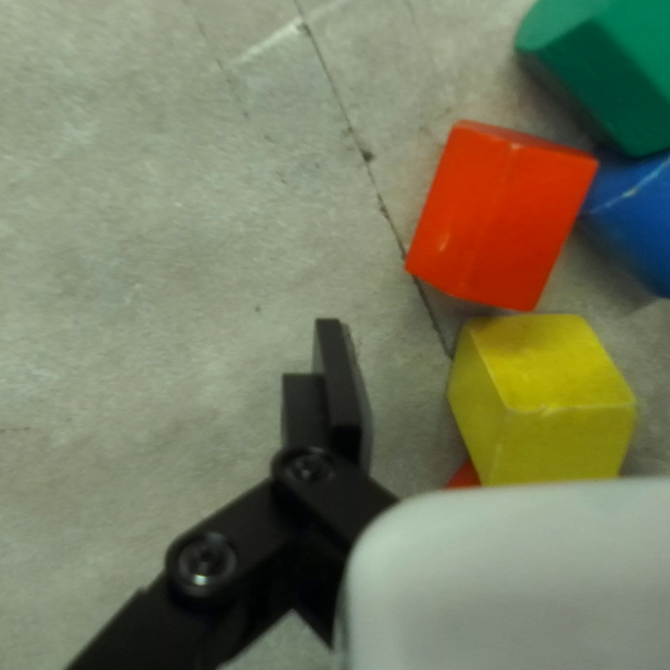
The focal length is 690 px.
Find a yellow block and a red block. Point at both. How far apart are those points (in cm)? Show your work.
Yellow block: at (544, 395), depth ~ 19.1 cm
Red block: at (502, 217), depth ~ 16.6 cm
Difference in the image plane ~ 5.0 cm
Depth difference = 19.1 - 16.6 = 2.5 cm
Distance = sqrt(difference in the image plane**2 + depth difference**2) = sqrt(5.0**2 + 2.5**2) = 5.6 cm
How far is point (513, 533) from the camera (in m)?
0.075
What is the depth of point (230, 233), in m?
0.202
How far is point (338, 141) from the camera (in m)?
0.191
